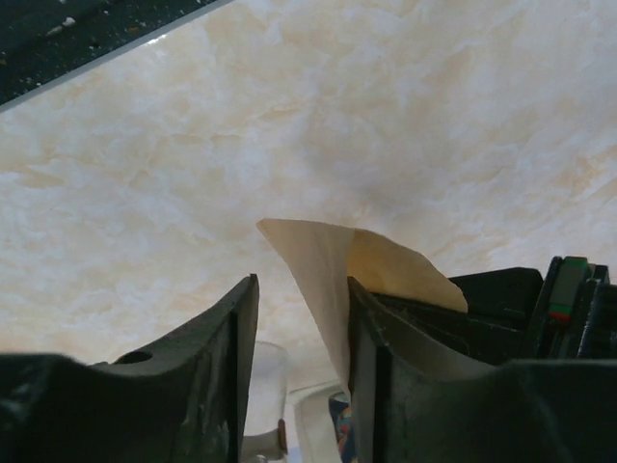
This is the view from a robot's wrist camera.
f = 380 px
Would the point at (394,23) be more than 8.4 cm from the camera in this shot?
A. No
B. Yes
B.
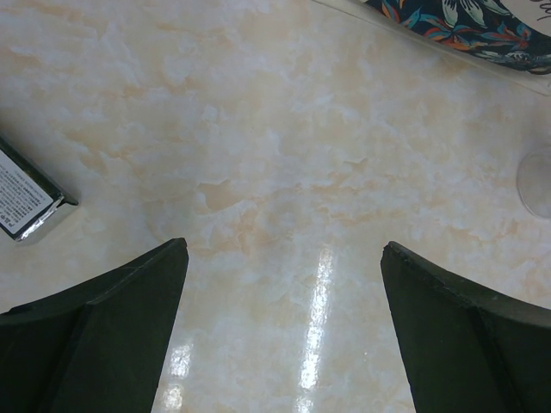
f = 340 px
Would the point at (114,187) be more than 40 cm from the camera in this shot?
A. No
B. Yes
A.
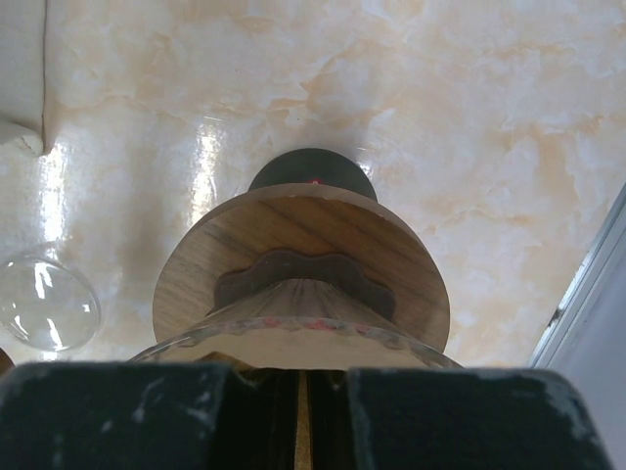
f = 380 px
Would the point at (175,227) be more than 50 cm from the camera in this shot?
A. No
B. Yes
A.
